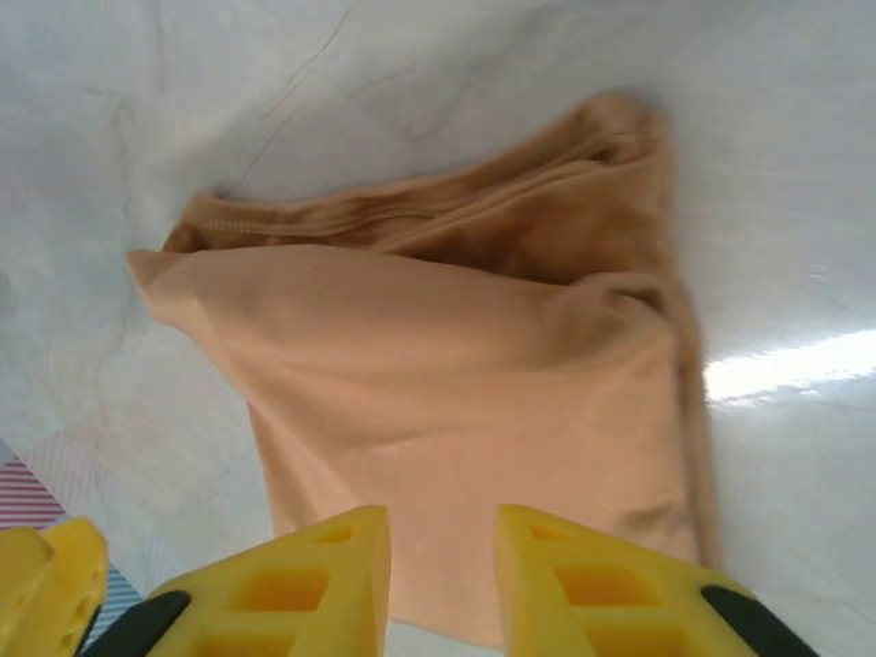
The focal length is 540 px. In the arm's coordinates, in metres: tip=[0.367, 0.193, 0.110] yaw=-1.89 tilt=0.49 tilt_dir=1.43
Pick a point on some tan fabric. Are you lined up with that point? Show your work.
Tan fabric: pixel (455, 345)
Going straight down, the gripper lands at: (547, 360)
Error right in the picture ≈ -0.021 m
Error up in the picture ≈ 0.004 m
Picture right, in the arm's axes = (cos(yaw), sin(yaw)) = (cos(-1.89), sin(-1.89)) = (-0.314, -0.949)
Picture up, in the arm's axes = (-sin(yaw), cos(yaw)) = (0.949, -0.314)
Move = error right × picture right + error up × picture up = -0.021 × (-0.314, -0.949) + 0.004 × (0.949, -0.314) = (0.010, 0.019) m
Goal = tip + move = (0.367, 0.193) + (0.010, 0.019) = (0.377, 0.212) m
Length of the move = √(0.010² + 0.019²) = 0.021 m
Lined up (within 0.02 m)? 0.021 ≥ 0.02, so no
